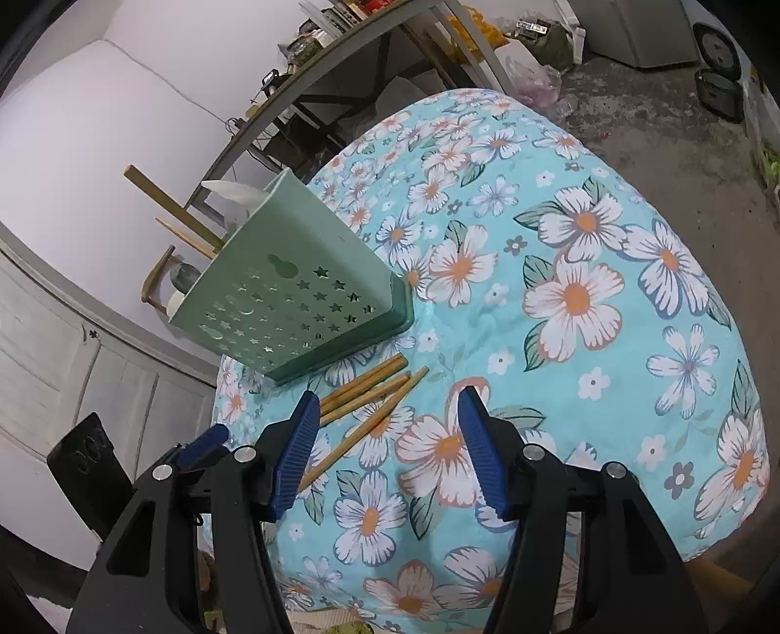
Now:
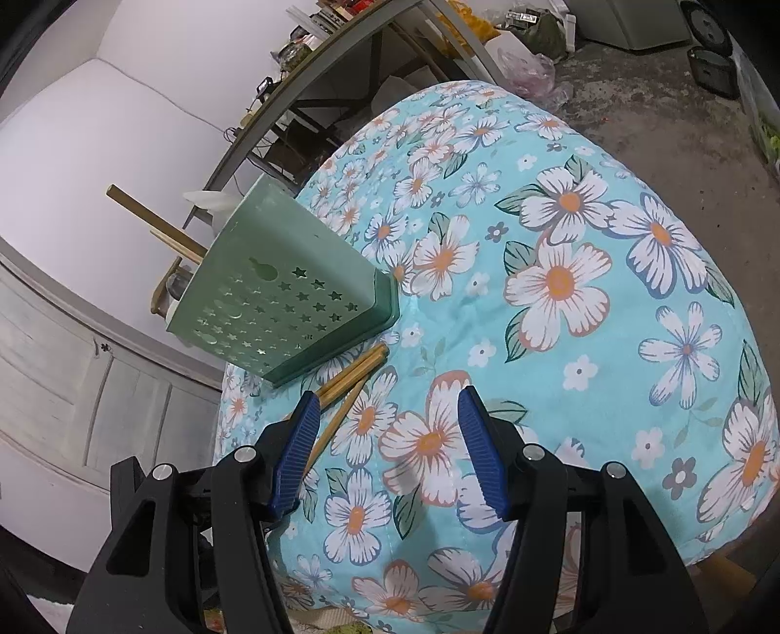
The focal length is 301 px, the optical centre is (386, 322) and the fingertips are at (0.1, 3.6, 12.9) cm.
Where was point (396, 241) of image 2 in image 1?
[410, 245]
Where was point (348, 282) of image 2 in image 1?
[367, 284]
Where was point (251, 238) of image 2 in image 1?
[274, 234]
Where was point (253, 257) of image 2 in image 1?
[274, 254]
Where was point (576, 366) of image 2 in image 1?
[591, 378]
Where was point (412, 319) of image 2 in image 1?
[429, 324]
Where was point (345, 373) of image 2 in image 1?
[366, 376]
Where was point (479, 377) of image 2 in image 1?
[498, 384]
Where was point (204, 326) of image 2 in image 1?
[211, 320]
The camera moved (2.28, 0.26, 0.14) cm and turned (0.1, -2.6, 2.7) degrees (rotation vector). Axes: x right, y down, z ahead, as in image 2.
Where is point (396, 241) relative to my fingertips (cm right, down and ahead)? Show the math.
In image 1: (410, 245)
Lens distortion: small
Without the rotation = (410, 245) rotated by (-0.1, 2.6, -2.7) degrees = (420, 244)
Parallax in x = 420 - 396 = 24 px
Pixels from centre = 420 - 386 = 34 px
Depth = (focal length × move right - pixels from centre × move ahead) / parallax = (301 × 2.28 - 34 × 0.14) / 24 = (686.28 - 4.76) / 24 = 681.52 / 24 = 28.4 cm
Right of the camera ≈ 0.9 cm
Down from the camera ≈ -7.9 cm
From the fingertips = (right, down, depth) - fingertips = (0.9, -7.9, 28.4) - (0.1, 3.6, 12.9) = (0.8, -11.5, 15.5) cm
Between the fingers? no
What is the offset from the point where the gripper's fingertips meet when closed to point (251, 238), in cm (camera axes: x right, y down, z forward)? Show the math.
In image 1: (274, 234)
Lens distortion: too large to triangulate
Estimated depth ≈ 16.9 cm
Right of the camera ≈ -8.4 cm
Down from the camera ≈ -5.2 cm
From the fingertips = (right, down, depth) - fingertips = (-8.4, -5.2, 16.9) - (0.1, 3.6, 12.9) = (-8.5, -8.8, 4.0) cm
Between the fingers? no
